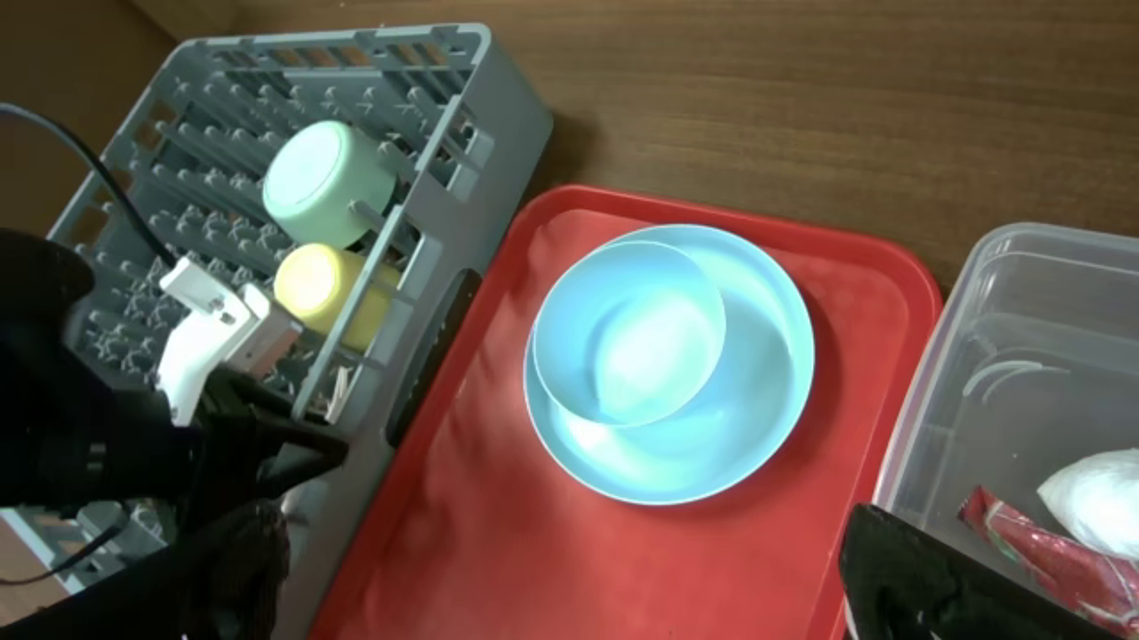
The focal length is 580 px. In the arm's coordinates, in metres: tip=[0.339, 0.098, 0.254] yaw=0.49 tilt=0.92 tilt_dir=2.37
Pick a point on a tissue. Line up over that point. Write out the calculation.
Tissue: pixel (1095, 489)
Where the gripper would land: (739, 567)
Offset right in the image ~ 0.154 m
Offset up in the image ~ 0.030 m
Image right, in the arm's axes = (cos(yaw), sin(yaw)) = (cos(0.49), sin(0.49)) = (0.882, 0.471)
Image up, in the arm's axes = (-sin(yaw), cos(yaw)) = (-0.471, 0.882)
Move = offset right * image right + offset up * image up = 0.154 * (0.882, 0.471) + 0.030 * (-0.471, 0.882) = (0.122, 0.099) m
Goal = tip + move = (0.339, 0.098) + (0.122, 0.099) = (0.461, 0.197) m
Length of the move = sqrt(0.122**2 + 0.099**2) = 0.157 m
Lined up before the move (within 0.02 m)? 0.157 >= 0.02, so no
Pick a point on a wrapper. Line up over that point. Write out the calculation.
Wrapper: pixel (1022, 532)
Where the gripper would land: (739, 567)
Offset right in the image ~ 0.129 m
Offset up in the image ~ 0.014 m
Image right, in the arm's axes = (cos(yaw), sin(yaw)) = (cos(0.49), sin(0.49)) = (0.882, 0.471)
Image up, in the arm's axes = (-sin(yaw), cos(yaw)) = (-0.471, 0.882)
Move = offset right * image right + offset up * image up = 0.129 * (0.882, 0.471) + 0.014 * (-0.471, 0.882) = (0.107, 0.073) m
Goal = tip + move = (0.339, 0.098) + (0.107, 0.073) = (0.446, 0.171) m
Length of the move = sqrt(0.107**2 + 0.073**2) = 0.130 m
Lined up before the move (within 0.02 m)? 0.130 >= 0.02, so no
